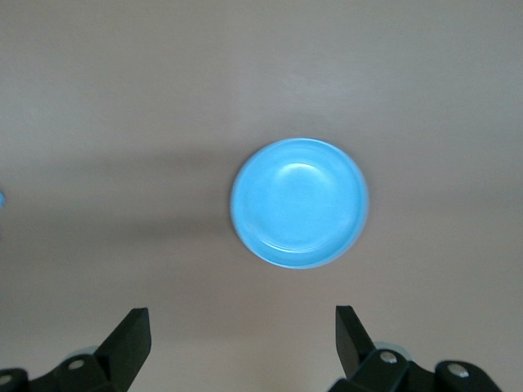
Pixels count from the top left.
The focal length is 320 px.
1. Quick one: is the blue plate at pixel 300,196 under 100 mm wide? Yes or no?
No
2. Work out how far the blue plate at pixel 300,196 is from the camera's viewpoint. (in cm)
48.0 cm
